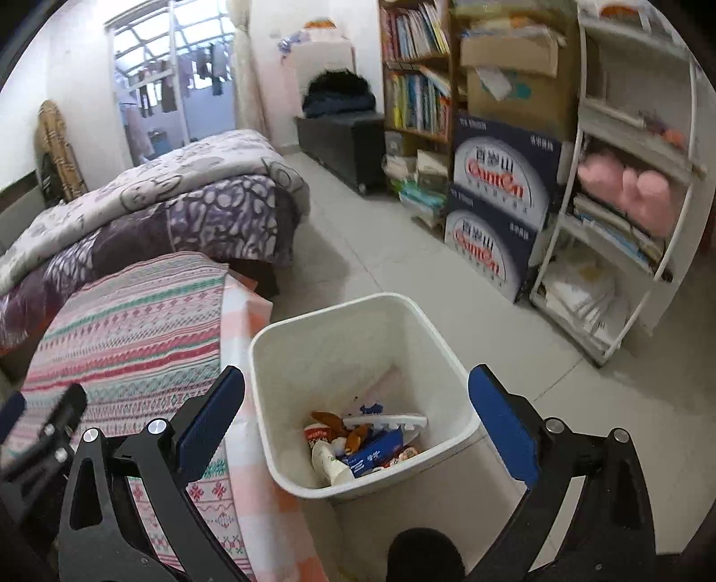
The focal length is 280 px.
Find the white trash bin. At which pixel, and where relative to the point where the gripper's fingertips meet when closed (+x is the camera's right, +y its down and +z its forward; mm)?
[313,340], offset (-65, 29, 250)

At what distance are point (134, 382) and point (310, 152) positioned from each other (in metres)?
2.088

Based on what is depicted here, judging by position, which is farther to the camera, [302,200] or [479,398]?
[302,200]

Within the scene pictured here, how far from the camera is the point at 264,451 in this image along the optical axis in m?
0.230

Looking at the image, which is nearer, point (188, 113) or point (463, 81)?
point (463, 81)

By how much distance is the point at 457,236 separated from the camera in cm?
87.4

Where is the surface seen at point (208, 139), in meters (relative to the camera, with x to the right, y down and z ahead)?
(-0.932, -0.953, 1.340)

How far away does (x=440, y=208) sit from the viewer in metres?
0.916

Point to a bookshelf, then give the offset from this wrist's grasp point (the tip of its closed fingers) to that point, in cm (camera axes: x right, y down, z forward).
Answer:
[415, 75], offset (22.4, -88.7, 69.1)

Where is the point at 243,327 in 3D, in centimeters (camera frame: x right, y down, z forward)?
(-15.7, 4.7, 35.1)

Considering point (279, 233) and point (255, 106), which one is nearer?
point (279, 233)

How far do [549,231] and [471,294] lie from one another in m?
0.297

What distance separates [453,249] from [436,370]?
0.685 m

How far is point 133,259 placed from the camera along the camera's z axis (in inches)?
19.99

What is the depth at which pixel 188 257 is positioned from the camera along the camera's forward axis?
1.677ft

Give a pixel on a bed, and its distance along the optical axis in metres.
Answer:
[178, 197], 0.555 metres

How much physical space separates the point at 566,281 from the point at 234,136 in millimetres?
1568

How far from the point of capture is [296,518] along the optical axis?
205mm

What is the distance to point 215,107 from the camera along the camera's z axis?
1873mm

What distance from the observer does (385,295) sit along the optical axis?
1.242 feet
